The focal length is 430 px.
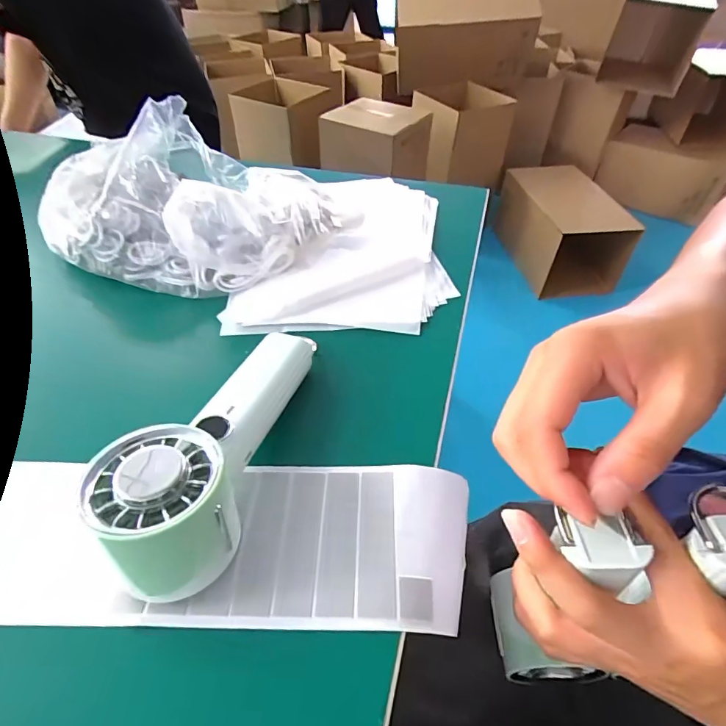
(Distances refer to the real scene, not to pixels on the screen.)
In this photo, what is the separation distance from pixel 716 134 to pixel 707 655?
2471 mm

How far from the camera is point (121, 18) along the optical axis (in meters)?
0.835

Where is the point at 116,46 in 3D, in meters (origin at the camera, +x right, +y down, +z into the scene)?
(-0.514, -0.660, 0.891)

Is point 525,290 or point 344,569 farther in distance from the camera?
point 525,290

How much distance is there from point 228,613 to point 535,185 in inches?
59.83

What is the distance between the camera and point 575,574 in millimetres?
194

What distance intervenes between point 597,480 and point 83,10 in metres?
1.138

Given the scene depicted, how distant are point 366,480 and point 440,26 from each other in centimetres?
172.7

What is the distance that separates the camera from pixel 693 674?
0.626 feet

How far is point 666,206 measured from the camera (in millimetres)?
2017

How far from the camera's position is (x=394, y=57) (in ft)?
6.042

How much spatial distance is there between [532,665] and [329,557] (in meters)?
0.150

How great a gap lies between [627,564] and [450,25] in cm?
177.9

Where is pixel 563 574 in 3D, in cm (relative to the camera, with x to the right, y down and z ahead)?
(9.1, 9.6, 19.5)

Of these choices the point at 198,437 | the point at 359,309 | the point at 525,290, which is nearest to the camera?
the point at 198,437

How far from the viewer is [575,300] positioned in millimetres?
1583

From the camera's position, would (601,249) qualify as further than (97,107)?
Yes

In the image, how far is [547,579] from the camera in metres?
0.196

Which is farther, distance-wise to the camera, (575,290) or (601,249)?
(575,290)

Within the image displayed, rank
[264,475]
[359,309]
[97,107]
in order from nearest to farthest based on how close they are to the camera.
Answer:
[264,475] → [359,309] → [97,107]

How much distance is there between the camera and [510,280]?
1.538 m

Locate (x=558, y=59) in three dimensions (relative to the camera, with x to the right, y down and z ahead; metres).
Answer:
(0.889, -1.381, 1.945)

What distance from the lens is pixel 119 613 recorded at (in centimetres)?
21.3
